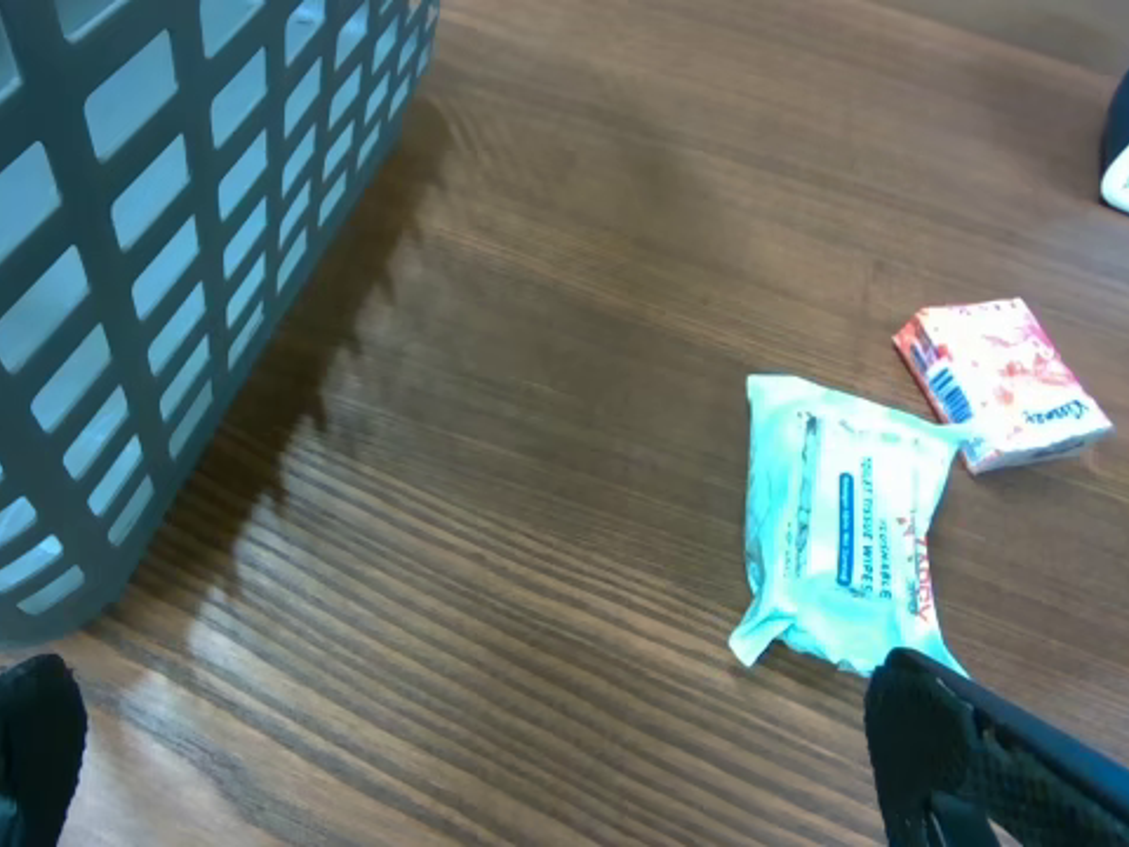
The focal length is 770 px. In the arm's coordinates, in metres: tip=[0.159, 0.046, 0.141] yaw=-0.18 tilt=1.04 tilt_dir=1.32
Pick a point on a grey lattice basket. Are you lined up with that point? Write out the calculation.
Grey lattice basket: pixel (45, 179)
Going straight down, the gripper lands at: (409, 826)
Gap right in the image ≈ -0.074 m
Gap up in the image ≈ 0.078 m
Image right, in the arm's axes = (cos(yaw), sin(yaw)) = (cos(-0.18), sin(-0.18)) = (0.984, -0.179)
Image up, in the arm's axes = (-sin(yaw), cos(yaw)) = (0.179, 0.984)
Move = gap right × image right + gap up × image up = -0.074 × (0.984, -0.179) + 0.078 × (0.179, 0.984) = (-0.059, 0.090) m
Target = tip + move = (0.159, 0.046) + (-0.059, 0.090) = (0.100, 0.136) m
Length of the move = √((-0.059)² + 0.090²) = 0.108 m
Lined up (within 0.02 m)? 0.108 ≥ 0.02, so no
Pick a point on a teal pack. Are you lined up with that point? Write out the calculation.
Teal pack: pixel (850, 459)
Going straight down, the gripper lands at: (409, 826)
Gap right in the image ≈ 0.152 m
Gap up in the image ≈ 0.119 m
Image right, in the arm's axes = (cos(yaw), sin(yaw)) = (cos(-0.18), sin(-0.18)) = (0.984, -0.179)
Image up, in the arm's axes = (-sin(yaw), cos(yaw)) = (0.179, 0.984)
Move = gap right × image right + gap up × image up = 0.152 × (0.984, -0.179) + 0.119 × (0.179, 0.984) = (0.171, 0.090) m
Target = tip + move = (0.159, 0.046) + (0.171, 0.090) = (0.330, 0.136) m
Length of the move = √(0.171² + 0.090²) = 0.193 m
Lined up (within 0.02 m)? 0.193 ≥ 0.02, so no
